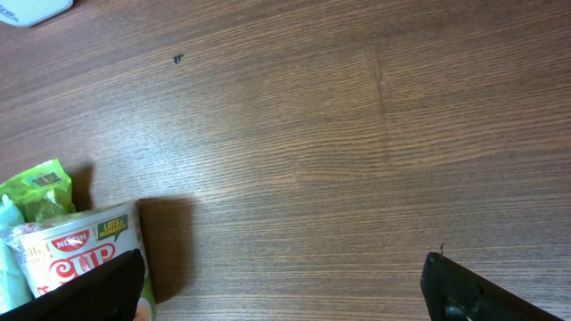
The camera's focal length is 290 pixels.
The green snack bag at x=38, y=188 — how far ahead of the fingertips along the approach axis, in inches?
about 6.8 inches
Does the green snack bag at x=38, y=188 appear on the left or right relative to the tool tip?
left
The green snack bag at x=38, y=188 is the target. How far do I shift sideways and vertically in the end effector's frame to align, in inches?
9.5 inches left, then 2.8 inches down
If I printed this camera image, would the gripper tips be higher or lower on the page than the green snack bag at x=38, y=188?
lower
